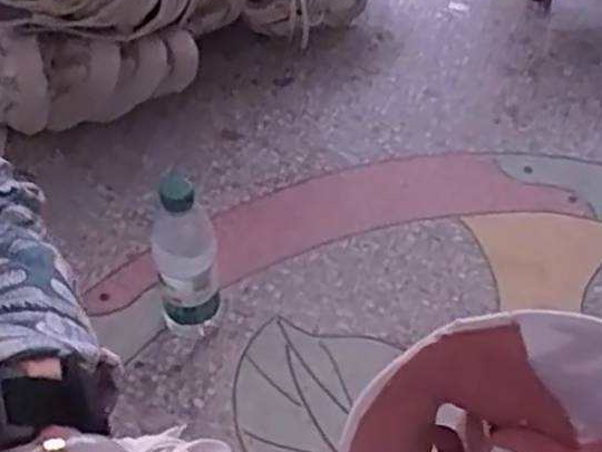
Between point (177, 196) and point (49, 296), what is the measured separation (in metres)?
0.446

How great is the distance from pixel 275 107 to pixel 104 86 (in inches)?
9.86

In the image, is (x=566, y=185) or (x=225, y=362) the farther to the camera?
(x=566, y=185)

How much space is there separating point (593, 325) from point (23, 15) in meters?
0.794

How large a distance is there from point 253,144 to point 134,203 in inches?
7.08

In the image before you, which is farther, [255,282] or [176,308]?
[255,282]

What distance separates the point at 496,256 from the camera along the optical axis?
3.348 ft

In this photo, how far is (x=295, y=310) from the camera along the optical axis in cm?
93.2

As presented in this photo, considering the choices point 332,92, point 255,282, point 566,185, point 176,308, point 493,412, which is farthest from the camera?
point 332,92

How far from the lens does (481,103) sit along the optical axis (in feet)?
3.831

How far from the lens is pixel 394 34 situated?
1254 mm

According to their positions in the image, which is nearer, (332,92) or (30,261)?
(30,261)

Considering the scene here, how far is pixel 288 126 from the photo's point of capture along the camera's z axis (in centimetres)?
113.2

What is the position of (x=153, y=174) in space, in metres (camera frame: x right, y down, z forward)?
(-0.198, -0.069, 1.084)

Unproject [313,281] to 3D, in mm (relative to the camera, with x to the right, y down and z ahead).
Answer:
(16, 68, 964)

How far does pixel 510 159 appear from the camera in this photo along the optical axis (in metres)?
1.094

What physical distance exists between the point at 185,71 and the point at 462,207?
1.327 feet

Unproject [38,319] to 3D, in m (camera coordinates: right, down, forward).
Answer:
(-0.095, 0.034, 0.293)

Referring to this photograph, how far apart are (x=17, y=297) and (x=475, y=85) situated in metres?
0.998

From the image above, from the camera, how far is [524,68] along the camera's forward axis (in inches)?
47.88

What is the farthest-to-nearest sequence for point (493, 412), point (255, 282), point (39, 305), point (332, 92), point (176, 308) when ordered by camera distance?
point (332, 92) → point (255, 282) → point (176, 308) → point (493, 412) → point (39, 305)

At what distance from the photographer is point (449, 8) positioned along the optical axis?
1.329 metres

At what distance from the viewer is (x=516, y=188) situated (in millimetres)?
1063
